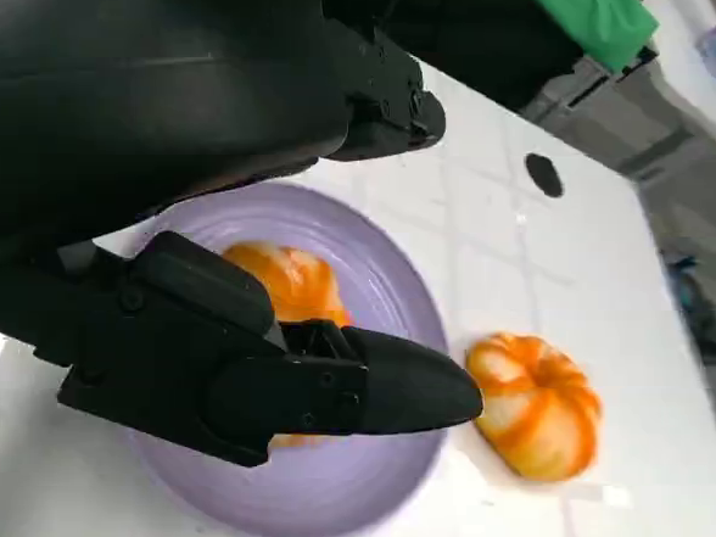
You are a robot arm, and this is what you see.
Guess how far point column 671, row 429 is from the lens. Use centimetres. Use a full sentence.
In camera coordinates, point column 671, row 429 has a depth of 43.4 centimetres.
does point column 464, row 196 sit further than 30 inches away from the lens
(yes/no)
No.
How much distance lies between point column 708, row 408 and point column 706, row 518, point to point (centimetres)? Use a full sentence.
The straight-line distance between point column 708, row 408 and point column 706, row 518 is 12.1 centimetres.
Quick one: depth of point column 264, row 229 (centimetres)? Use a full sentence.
The z-distance from the camera to point column 264, row 229 is 29.0 centimetres.
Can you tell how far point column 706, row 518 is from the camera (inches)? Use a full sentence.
In camera coordinates, point column 706, row 518 has a depth of 15.9 inches.
